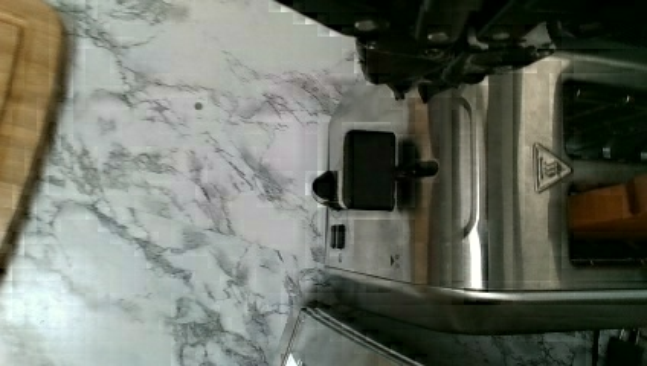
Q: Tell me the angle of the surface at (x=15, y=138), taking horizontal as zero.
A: around 2 degrees
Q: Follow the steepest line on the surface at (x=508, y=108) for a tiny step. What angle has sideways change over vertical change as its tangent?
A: around 74 degrees
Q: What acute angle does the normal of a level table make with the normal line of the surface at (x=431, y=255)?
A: around 54 degrees
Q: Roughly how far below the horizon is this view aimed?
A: around 74 degrees
